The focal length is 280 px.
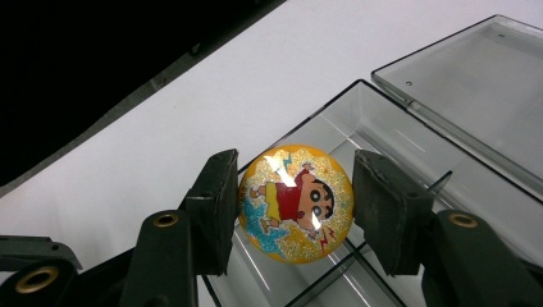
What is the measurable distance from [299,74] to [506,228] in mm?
164

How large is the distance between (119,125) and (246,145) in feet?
0.444

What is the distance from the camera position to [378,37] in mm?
220

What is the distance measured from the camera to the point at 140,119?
256 mm

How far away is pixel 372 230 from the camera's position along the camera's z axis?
0.269ft

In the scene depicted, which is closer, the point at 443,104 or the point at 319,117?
the point at 319,117

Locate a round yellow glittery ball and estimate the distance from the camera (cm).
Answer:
(295, 204), 8.9 cm

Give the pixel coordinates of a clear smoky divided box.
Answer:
(409, 147)

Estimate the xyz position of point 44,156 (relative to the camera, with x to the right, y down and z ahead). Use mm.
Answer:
(-1031, 16, 1254)

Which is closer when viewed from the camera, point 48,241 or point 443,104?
point 48,241

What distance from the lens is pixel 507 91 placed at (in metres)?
0.167

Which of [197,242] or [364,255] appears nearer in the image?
[197,242]

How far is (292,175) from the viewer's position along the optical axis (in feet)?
0.301

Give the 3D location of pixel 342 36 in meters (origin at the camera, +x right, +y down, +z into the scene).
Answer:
(0.060, -0.098, 0.232)

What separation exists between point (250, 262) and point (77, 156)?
0.657ft

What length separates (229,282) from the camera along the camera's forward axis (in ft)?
0.531

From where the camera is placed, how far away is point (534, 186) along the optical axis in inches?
4.01

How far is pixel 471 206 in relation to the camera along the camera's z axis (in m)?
0.136
